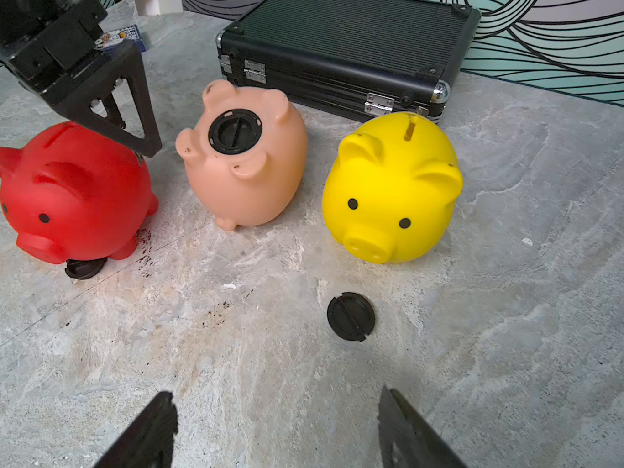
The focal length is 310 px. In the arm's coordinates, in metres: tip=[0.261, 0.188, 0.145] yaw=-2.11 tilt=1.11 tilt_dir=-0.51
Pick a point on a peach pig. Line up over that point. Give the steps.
Peach pig: at (250, 183)
Going straight down, the gripper lands at: (279, 448)
Offset right in the image ≈ -0.019 m
Offset up in the image ≈ 0.154 m
Image right, in the arm's axes = (cos(yaw), sin(yaw)) = (cos(-2.11), sin(-2.11)) = (-0.513, -0.858)
Image up, in the arm's axes = (-sin(yaw), cos(yaw)) = (0.858, -0.513)
Move = offset right × image right + offset up × image up = -0.019 × (-0.513, -0.858) + 0.154 × (0.858, -0.513) = (0.142, -0.063) m
Goal = tip + move = (0.261, 0.188) + (0.142, -0.063) = (0.403, 0.125) m
Length of the move = √(0.142² + (-0.063)²) = 0.155 m
Lined up already (within 0.02 m)? 0.155 ≥ 0.02, so no
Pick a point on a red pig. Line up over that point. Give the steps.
Red pig: at (70, 188)
Going straight down, the gripper lands at: (279, 448)
Offset right in the image ≈ -0.155 m
Offset up in the image ≈ 0.145 m
Image right, in the arm's axes = (cos(yaw), sin(yaw)) = (cos(-2.11), sin(-2.11)) = (-0.513, -0.858)
Image up, in the arm's axes = (-sin(yaw), cos(yaw)) = (0.858, -0.513)
Move = offset right × image right + offset up × image up = -0.155 × (-0.513, -0.858) + 0.145 × (0.858, -0.513) = (0.204, 0.059) m
Goal = tip + move = (0.261, 0.188) + (0.204, 0.059) = (0.465, 0.247) m
Length of the move = √(0.204² + 0.059²) = 0.212 m
Lined up already (within 0.02 m)? 0.212 ≥ 0.02, so no
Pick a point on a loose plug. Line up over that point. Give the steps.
Loose plug: at (351, 316)
Going straight down, the gripper lands at: (279, 448)
Offset right in the image ≈ 0.060 m
Offset up in the image ≈ 0.085 m
Image right, in the arm's axes = (cos(yaw), sin(yaw)) = (cos(-2.11), sin(-2.11)) = (-0.513, -0.858)
Image up, in the arm's axes = (-sin(yaw), cos(yaw)) = (0.858, -0.513)
Move = offset right × image right + offset up × image up = 0.060 × (-0.513, -0.858) + 0.085 × (0.858, -0.513) = (0.042, -0.095) m
Goal = tip + move = (0.261, 0.188) + (0.042, -0.095) = (0.303, 0.093) m
Length of the move = √(0.042² + (-0.095)²) = 0.104 m
Lined up already (within 0.02 m)? 0.104 ≥ 0.02, so no
